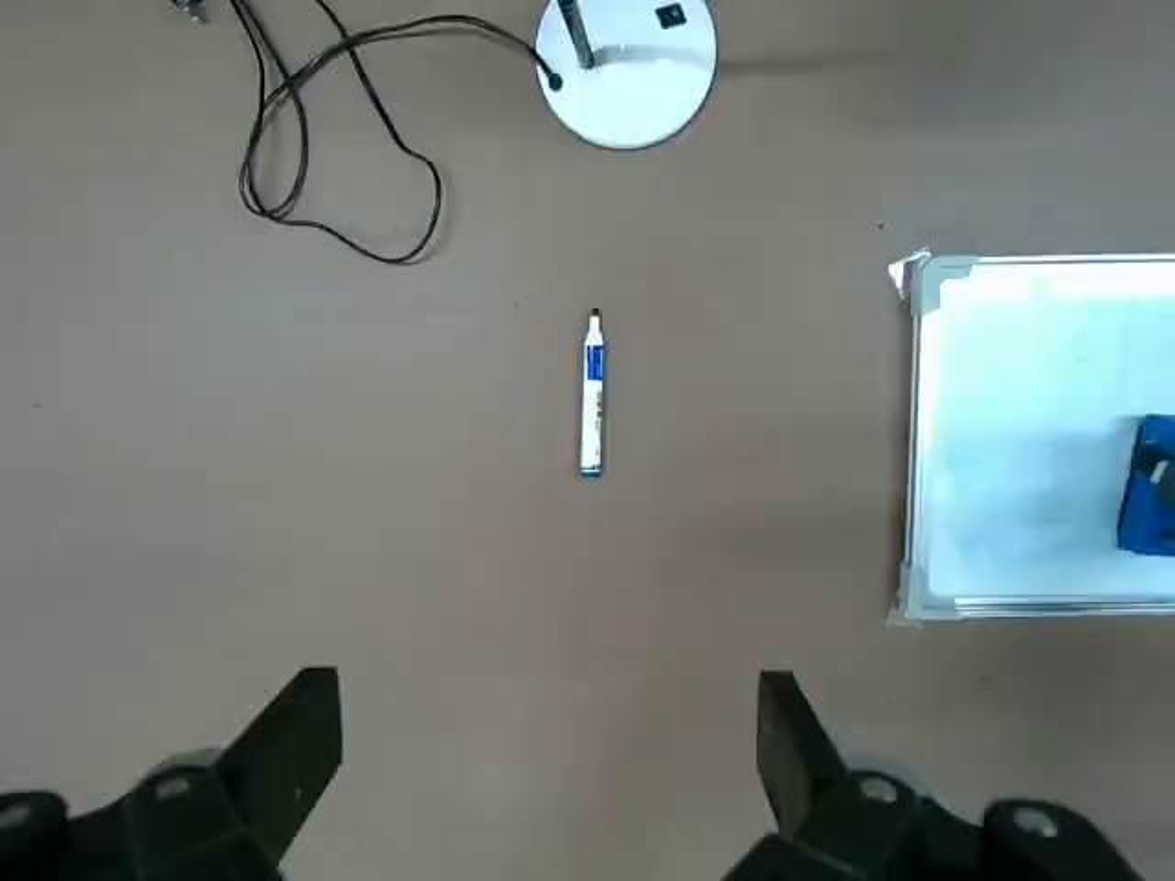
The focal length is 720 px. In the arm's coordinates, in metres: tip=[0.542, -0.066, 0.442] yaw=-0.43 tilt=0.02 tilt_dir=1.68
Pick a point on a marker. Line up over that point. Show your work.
Marker: pixel (593, 344)
Spot straight below the gripper: (595, 456)
Gap right in the image ≈ -0.001 m
Gap up in the image ≈ 0.092 m
Image right, in the arm's axes = (cos(yaw), sin(yaw)) = (cos(-0.43), sin(-0.43)) = (0.909, -0.417)
Image up, in the arm's axes = (-sin(yaw), cos(yaw)) = (0.417, 0.909)
Move = gap right × image right + gap up × image up = -0.001 × (0.909, -0.417) + 0.092 × (0.417, 0.909) = (0.037, 0.084) m
Target = tip + move = (0.542, -0.066) + (0.037, 0.084) = (0.579, 0.018) m
Length of the move = √(0.037² + 0.084²) = 0.092 m
Lined up to begin with (within 0.02 m)? 0.092 ≥ 0.02, so no
